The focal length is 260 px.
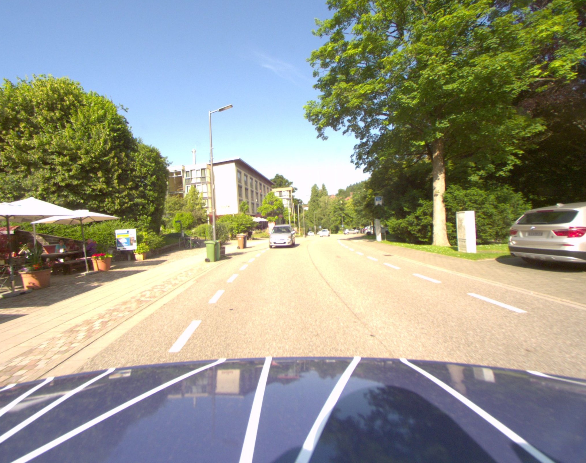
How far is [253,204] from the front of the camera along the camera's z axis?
60.6 metres

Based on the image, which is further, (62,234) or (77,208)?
(77,208)

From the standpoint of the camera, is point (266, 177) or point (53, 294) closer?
point (53, 294)

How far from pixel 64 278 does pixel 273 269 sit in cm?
779

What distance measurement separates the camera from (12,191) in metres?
11.1

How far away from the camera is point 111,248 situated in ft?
42.0

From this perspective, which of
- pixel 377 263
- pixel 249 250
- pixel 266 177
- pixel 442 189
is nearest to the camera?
pixel 377 263

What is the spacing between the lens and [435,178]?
1549 centimetres

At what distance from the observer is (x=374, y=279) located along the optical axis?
7834 mm

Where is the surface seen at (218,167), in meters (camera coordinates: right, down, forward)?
(-14.71, -12.40, 49.57)

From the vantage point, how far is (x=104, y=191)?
42.5ft

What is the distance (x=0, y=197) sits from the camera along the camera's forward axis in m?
11.2

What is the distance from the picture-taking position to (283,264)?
36.0ft

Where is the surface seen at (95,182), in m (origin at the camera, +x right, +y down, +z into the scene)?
(-10.54, -2.62, 12.92)

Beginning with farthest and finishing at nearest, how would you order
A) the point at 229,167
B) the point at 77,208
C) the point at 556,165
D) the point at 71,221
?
the point at 229,167 > the point at 556,165 > the point at 77,208 > the point at 71,221

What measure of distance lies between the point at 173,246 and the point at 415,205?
16554mm

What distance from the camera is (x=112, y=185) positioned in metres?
13.5

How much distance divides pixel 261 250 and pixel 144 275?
9.22 meters

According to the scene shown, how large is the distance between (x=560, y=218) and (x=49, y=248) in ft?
58.2

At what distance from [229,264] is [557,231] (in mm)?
10083

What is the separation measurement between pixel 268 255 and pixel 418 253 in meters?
7.42

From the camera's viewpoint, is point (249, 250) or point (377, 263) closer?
point (377, 263)

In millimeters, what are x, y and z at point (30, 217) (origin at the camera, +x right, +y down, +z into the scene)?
(-6634, -345, 5983)
